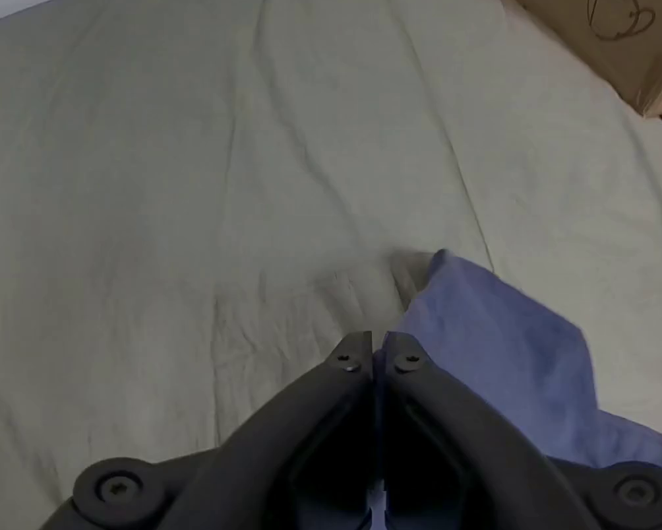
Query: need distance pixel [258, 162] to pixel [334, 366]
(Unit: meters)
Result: 0.266 m.
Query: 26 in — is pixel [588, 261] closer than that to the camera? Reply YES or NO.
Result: YES.
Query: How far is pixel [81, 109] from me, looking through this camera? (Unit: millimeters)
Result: 346 mm.
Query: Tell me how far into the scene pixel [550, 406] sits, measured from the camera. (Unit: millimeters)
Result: 229 mm.
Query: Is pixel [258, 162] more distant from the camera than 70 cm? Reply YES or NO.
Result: NO.
